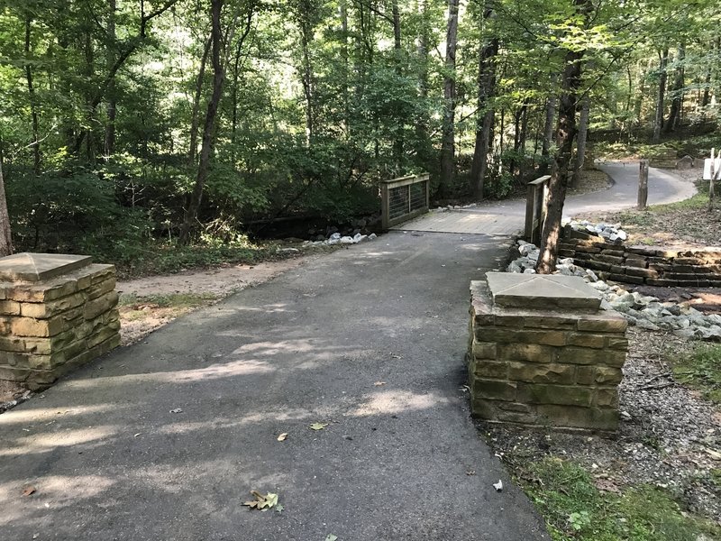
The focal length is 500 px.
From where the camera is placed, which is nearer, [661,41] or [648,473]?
[648,473]

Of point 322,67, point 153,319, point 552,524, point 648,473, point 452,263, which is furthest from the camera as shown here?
point 322,67

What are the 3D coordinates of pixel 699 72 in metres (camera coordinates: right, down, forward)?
(15.16, -8.84, 22.38)

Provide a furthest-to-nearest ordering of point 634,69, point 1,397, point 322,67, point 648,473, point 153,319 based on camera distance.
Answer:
point 634,69 → point 322,67 → point 153,319 → point 1,397 → point 648,473

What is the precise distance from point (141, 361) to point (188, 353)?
1.28 feet

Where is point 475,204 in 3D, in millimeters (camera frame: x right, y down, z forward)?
(3633, -2094, 15836)

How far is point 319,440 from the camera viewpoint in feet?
9.95

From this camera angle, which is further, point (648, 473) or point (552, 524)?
point (648, 473)

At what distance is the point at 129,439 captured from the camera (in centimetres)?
304

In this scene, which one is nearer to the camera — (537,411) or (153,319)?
(537,411)

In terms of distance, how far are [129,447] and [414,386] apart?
1953 millimetres

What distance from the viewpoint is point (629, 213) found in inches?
527

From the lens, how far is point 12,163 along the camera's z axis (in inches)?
352

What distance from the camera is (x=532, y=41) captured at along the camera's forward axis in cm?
672

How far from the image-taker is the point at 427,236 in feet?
33.8

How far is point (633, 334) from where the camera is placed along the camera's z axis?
5293mm

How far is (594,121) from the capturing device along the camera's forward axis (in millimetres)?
29844

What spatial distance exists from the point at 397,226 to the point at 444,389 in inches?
311

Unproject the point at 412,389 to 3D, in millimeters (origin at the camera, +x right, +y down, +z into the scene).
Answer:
(385, 881, 3723)

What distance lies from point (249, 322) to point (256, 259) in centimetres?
401

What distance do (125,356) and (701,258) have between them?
9406 millimetres

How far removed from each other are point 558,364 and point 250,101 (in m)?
13.4

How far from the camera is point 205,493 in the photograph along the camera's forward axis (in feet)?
8.33
